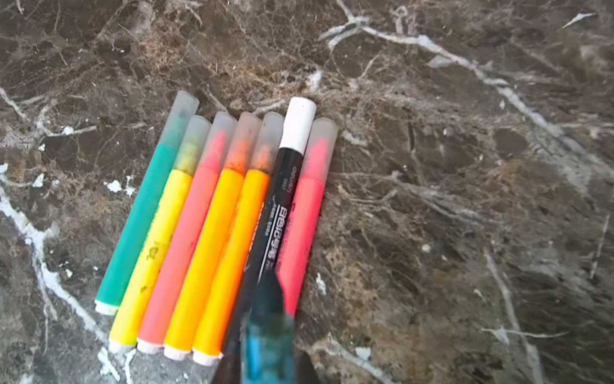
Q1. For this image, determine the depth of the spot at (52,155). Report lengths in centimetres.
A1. 22.5 cm

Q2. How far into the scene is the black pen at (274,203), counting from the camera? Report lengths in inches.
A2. 7.3 in

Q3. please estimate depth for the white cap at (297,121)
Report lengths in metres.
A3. 0.197 m

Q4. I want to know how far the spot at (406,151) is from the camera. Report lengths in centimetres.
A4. 20.0 cm

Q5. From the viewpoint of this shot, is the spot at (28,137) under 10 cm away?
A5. No

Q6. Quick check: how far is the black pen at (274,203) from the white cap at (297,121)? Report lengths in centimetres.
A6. 4.7 cm

